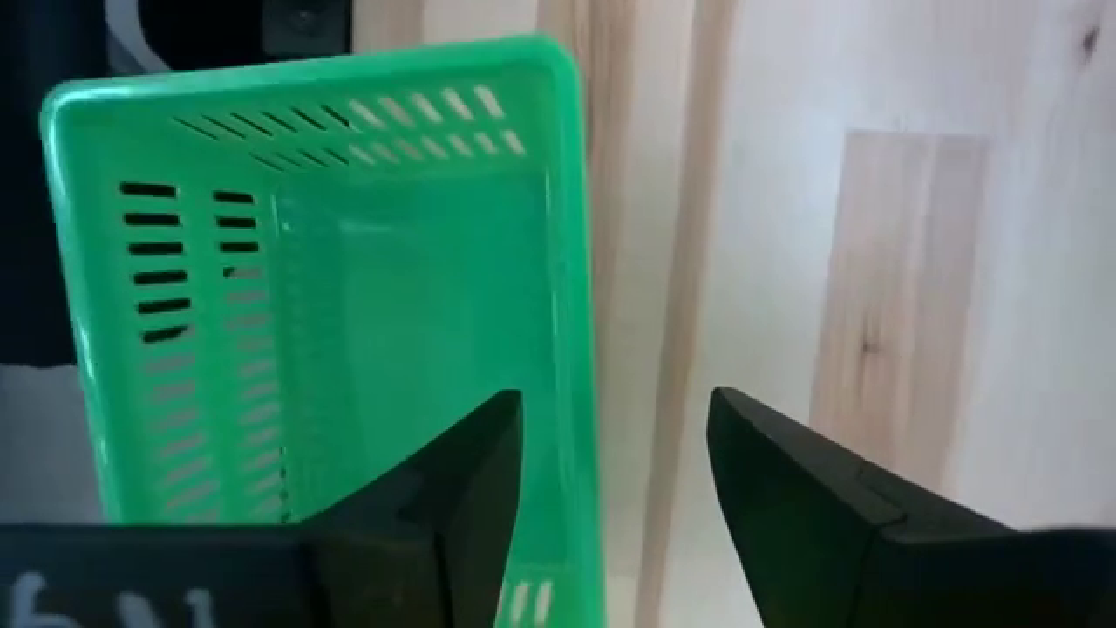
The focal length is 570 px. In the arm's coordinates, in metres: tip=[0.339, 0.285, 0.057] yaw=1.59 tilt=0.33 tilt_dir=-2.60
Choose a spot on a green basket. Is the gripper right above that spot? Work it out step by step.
Green basket: pixel (332, 299)
Where the gripper would land: (628, 365)
Gap right in the image ≈ -0.091 m
Gap up in the image ≈ 0.019 m
Image right, in the arm's axes = (cos(yaw), sin(yaw)) = (cos(1.59), sin(1.59)) = (-0.019, 1.000)
Image up, in the arm's axes = (-sin(yaw), cos(yaw)) = (-1.000, -0.019)
Move = gap right × image right + gap up × image up = -0.091 × (-0.019, 1.000) + 0.019 × (-1.000, -0.019) = (-0.017, -0.091) m
New position = tip + move = (0.339, 0.285) + (-0.017, -0.091) = (0.322, 0.194) m
Distance to move = √((-0.017)² + (-0.091)²) = 0.093 m
Lined up (within 0.02 m)? 0.093 ≥ 0.02, so no
